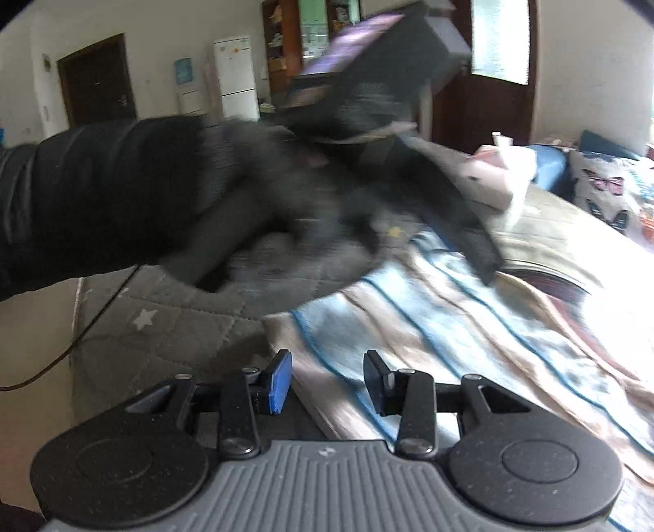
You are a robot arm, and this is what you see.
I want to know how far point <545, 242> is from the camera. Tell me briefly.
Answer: From the viewpoint of this photo, point <545, 242> is 11.7 inches away.
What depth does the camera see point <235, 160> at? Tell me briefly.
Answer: Point <235, 160> is at a depth of 4.5 inches.
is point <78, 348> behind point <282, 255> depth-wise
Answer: Yes
